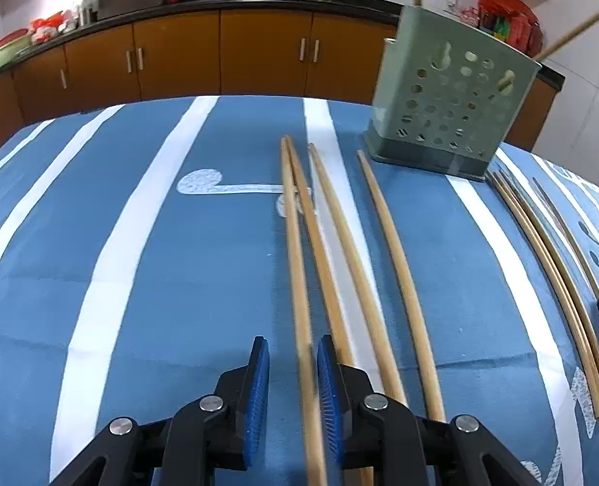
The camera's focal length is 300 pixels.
The picture puts the surface at [274, 225] at a depth of 18 cm.
Between the surface at [362, 378] and the surface at [159, 317], the nearer to the camera turns out to be the surface at [362, 378].
The estimated depth of the surface at [443, 63] from the camera is 18 cm.
